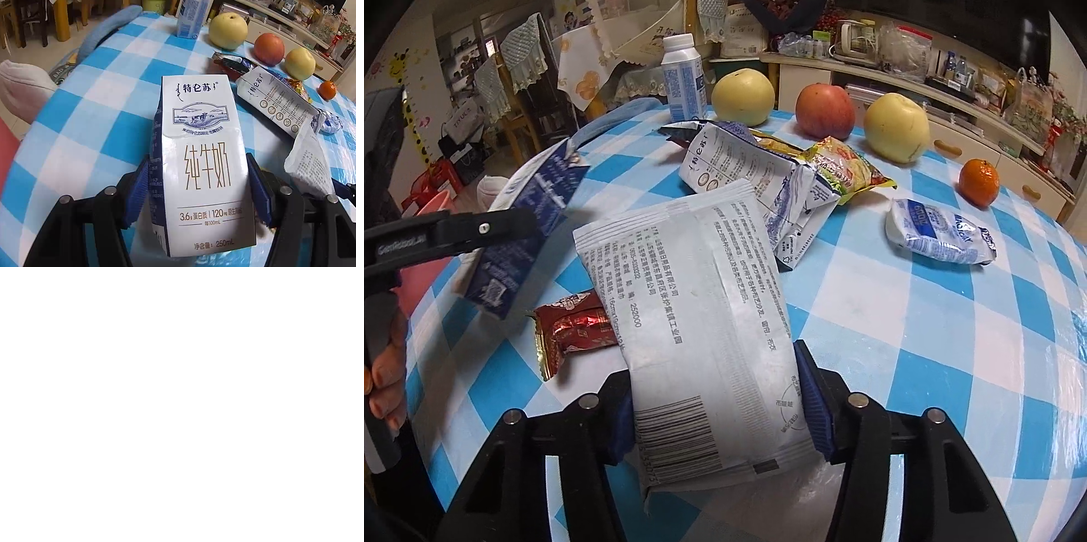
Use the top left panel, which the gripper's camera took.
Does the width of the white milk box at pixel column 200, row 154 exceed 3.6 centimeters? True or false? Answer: True.
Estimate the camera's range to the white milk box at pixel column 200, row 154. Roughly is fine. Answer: 10 centimeters from the camera.
